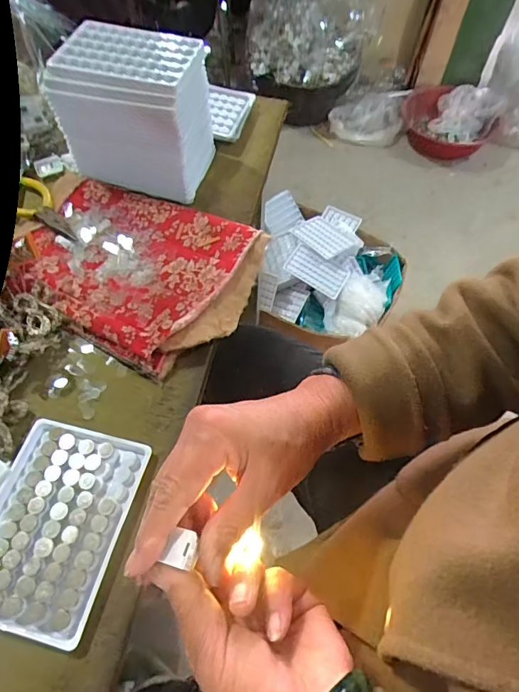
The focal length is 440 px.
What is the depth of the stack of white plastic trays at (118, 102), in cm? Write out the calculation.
Edges: (132, 27), (132, 191)
Actual size ≈ 16.7 cm
Size in pixels = 191 − 27 = 164 px
Distance = focal length × actual size ÷ size in pixels = 440 × 16.7 ÷ 164 = 44.8 cm
